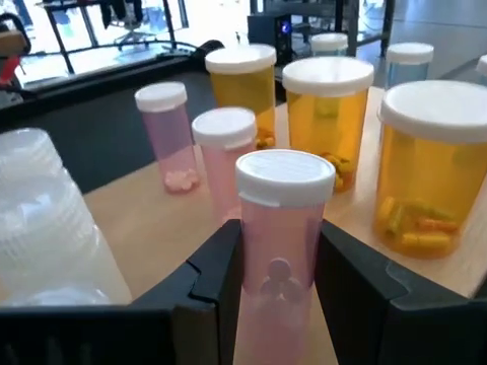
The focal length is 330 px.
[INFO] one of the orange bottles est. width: 42 mm
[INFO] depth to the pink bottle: 86 mm
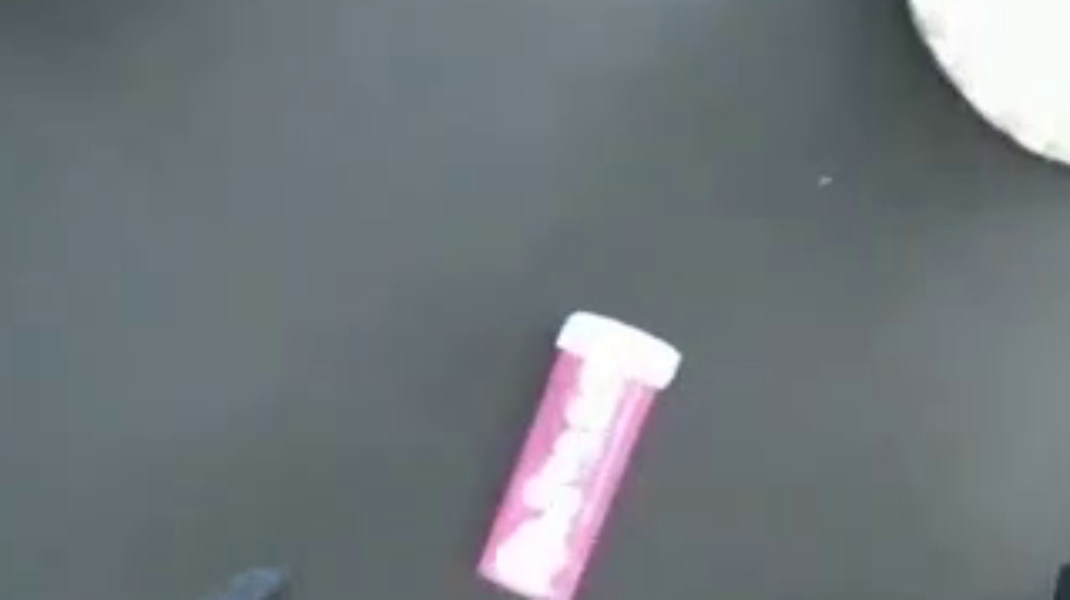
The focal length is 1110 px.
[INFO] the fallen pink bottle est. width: 24 mm
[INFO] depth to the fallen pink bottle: 251 mm
